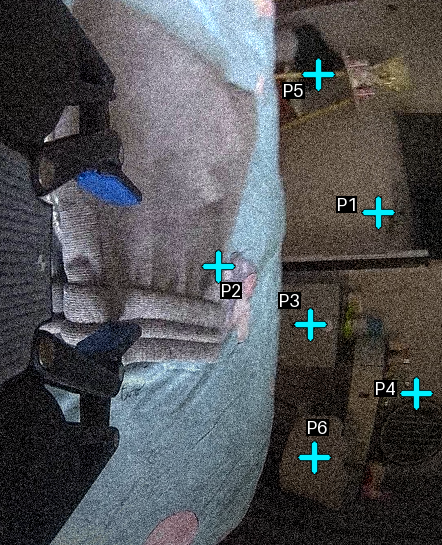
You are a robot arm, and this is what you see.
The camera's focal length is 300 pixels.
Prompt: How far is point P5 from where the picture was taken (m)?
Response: 1.49m

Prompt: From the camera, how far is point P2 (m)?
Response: 0.26m

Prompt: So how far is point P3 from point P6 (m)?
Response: 0.61m

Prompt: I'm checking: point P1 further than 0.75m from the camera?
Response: yes

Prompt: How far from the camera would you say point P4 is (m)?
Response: 1.33m

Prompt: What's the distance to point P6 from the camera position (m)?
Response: 1.04m

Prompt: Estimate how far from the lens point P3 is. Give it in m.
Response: 1.35m

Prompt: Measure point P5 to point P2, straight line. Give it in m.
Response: 1.81m

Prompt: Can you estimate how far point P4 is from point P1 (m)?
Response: 1.07m

